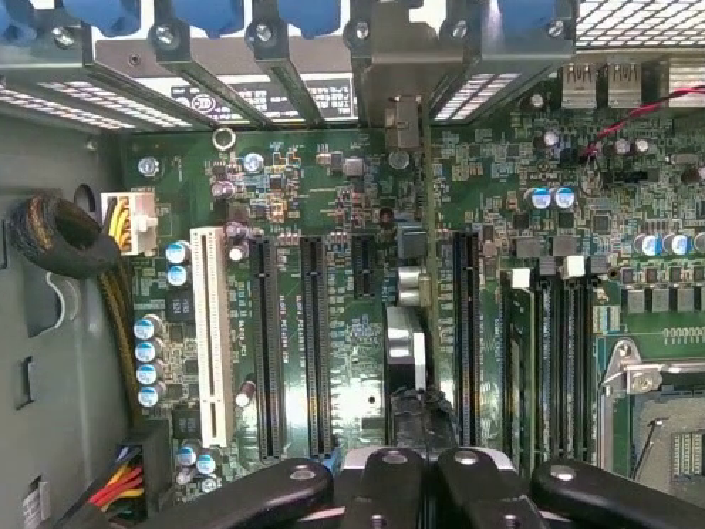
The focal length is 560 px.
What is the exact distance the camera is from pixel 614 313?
0.23m

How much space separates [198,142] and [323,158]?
50 millimetres

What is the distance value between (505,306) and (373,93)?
0.12 metres

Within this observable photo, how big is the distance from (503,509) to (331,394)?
0.493 ft

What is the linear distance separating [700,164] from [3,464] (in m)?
0.27

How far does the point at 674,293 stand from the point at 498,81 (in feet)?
0.47

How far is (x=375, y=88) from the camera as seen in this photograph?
144mm

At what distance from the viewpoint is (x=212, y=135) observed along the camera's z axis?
225 millimetres

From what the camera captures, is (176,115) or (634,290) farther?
(634,290)

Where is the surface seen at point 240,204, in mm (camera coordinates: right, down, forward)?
(-45, -25, 228)

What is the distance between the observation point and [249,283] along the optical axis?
229 mm

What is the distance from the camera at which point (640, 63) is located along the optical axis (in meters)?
0.20

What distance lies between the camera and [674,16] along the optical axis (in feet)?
0.49

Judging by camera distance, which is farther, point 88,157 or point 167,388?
point 167,388

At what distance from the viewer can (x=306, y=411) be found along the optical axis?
235mm

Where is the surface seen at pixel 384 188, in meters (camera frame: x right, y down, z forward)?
(0.013, -0.031, 0.226)

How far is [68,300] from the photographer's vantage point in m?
0.19

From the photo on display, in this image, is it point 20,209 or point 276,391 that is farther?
point 276,391

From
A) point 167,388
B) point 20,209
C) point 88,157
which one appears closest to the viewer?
point 20,209

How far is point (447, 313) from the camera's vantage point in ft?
0.75

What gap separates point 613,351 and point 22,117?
0.23 meters

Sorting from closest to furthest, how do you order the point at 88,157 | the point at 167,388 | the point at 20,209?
the point at 20,209 → the point at 88,157 → the point at 167,388

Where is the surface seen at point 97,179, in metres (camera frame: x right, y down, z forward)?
(-0.099, -0.033, 0.222)
